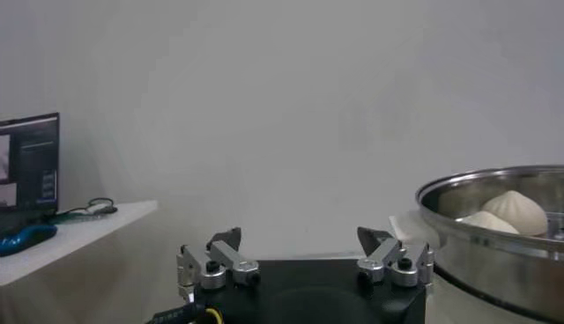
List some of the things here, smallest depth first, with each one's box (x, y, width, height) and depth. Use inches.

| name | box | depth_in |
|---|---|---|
| metal steamer pot | [417, 166, 147, 157] | 9.4 |
| white steamed bun | [459, 211, 59, 23] | 13.6 |
| white steamed bun | [482, 191, 66, 44] | 15.1 |
| blue computer mouse | [0, 225, 57, 31] | 17.8 |
| black laptop | [0, 113, 59, 125] | 28.6 |

